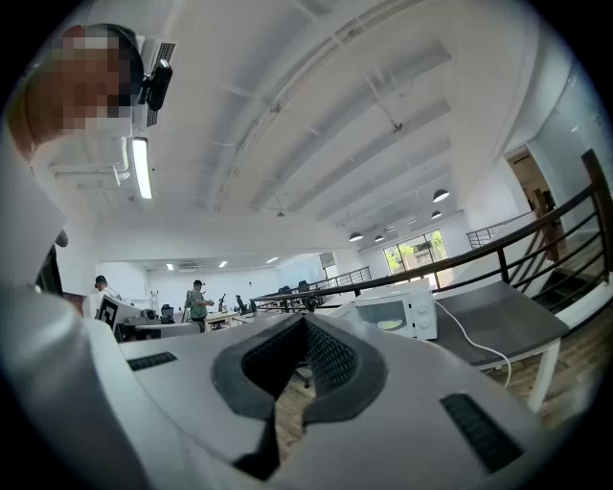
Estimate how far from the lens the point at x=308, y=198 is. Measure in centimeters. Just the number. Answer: 480.3
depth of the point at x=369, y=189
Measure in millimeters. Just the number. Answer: 4833
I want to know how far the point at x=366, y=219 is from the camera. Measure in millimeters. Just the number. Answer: 6868
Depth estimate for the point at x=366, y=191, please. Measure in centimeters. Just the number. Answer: 490.2
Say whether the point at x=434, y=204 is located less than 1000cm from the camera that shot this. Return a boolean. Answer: true
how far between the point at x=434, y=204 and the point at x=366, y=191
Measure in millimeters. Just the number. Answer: 3868
